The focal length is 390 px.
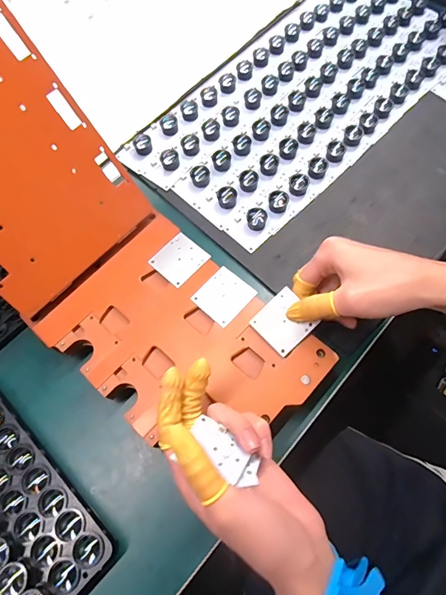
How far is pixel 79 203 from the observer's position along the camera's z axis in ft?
1.191

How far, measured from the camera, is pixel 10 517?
315 mm

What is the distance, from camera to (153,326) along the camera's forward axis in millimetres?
364

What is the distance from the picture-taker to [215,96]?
504mm

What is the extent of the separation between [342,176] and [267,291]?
170 millimetres

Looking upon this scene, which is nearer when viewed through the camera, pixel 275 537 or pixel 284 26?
pixel 275 537

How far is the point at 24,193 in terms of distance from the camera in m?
0.338

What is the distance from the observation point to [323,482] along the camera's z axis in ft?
1.461

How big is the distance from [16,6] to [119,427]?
2.107ft

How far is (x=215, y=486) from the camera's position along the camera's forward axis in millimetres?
234

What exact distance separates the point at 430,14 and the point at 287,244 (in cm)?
43.2

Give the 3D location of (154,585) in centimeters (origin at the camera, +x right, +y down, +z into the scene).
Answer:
(-5.5, 22.9, 31.0)

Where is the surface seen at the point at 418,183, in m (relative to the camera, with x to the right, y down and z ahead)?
(0.233, -0.135, 0.465)

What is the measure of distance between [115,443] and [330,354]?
21.0 centimetres

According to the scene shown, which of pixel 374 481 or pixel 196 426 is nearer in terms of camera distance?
pixel 196 426

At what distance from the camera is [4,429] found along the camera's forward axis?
0.345 meters

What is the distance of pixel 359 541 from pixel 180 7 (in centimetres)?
75.3

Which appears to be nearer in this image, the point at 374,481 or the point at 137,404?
the point at 137,404

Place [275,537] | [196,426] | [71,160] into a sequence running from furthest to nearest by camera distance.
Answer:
1. [71,160]
2. [196,426]
3. [275,537]

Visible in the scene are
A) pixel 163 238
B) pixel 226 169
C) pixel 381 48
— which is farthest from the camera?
pixel 381 48

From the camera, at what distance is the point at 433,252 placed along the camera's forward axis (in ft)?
1.367

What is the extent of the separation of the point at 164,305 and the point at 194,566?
22.1 cm

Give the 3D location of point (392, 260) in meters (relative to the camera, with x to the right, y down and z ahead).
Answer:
(0.137, -0.030, 0.316)
